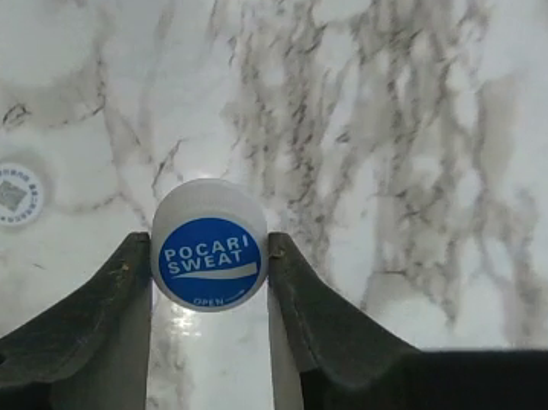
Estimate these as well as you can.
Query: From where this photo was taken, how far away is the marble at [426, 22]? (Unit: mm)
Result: I'd say 282 millimeters.
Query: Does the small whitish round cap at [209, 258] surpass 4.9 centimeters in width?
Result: no
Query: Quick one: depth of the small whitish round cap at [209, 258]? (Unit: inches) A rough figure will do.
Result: 5 inches from the camera.
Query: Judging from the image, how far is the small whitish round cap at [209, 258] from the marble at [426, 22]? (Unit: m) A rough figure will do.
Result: I'd say 0.20 meters.
